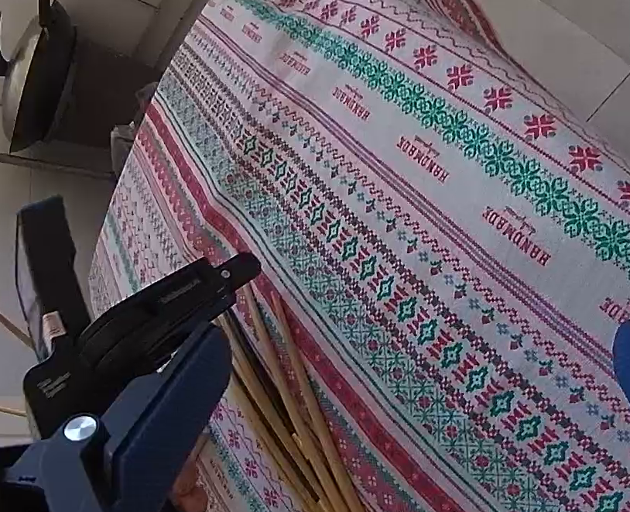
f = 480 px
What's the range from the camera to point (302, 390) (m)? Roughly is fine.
It's about 0.30 m away.
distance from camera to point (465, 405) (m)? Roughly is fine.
I'd say 0.22 m.
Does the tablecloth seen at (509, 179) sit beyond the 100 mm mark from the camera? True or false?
true
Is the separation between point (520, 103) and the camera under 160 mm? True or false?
false
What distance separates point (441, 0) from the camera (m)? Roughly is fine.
0.32 m or so.
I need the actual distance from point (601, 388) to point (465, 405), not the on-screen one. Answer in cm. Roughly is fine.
~7 cm
